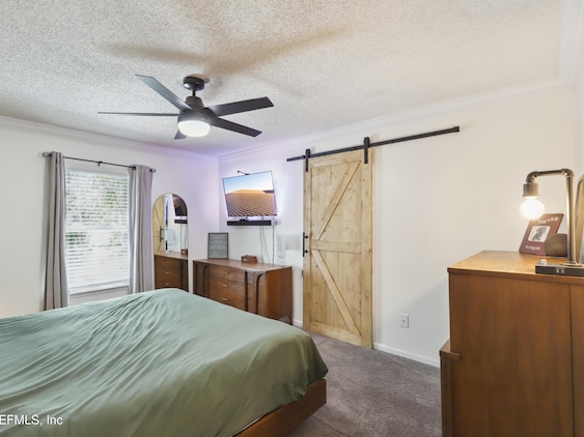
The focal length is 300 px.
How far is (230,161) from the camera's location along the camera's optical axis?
16.1 feet

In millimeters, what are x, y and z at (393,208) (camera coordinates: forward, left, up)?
(3212, -1072, 104)

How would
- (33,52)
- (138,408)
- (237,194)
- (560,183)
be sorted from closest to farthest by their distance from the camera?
(138,408)
(33,52)
(560,183)
(237,194)

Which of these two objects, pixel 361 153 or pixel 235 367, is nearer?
pixel 235 367

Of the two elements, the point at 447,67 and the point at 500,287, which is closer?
the point at 500,287

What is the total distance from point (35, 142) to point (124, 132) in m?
0.93

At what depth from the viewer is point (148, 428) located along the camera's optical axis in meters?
1.21

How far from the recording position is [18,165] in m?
3.13

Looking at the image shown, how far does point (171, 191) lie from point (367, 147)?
9.60 feet

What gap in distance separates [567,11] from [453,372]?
193 centimetres

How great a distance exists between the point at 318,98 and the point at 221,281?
2.79 meters

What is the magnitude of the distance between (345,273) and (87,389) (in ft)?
8.96

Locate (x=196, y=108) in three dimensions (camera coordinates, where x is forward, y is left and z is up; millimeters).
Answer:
(2127, 693, 797)

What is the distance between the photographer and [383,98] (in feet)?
9.04

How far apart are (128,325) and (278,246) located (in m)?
2.39

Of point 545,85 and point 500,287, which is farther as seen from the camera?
point 545,85

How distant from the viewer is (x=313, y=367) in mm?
2070

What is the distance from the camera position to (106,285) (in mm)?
3809

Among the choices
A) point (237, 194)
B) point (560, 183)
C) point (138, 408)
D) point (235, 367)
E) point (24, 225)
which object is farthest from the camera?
point (237, 194)

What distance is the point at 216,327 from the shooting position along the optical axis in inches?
80.0

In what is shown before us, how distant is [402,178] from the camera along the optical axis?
10.4ft

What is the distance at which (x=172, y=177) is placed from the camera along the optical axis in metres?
4.48

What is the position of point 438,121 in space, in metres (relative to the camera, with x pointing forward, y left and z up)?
(2.96, -1.42, 0.94)
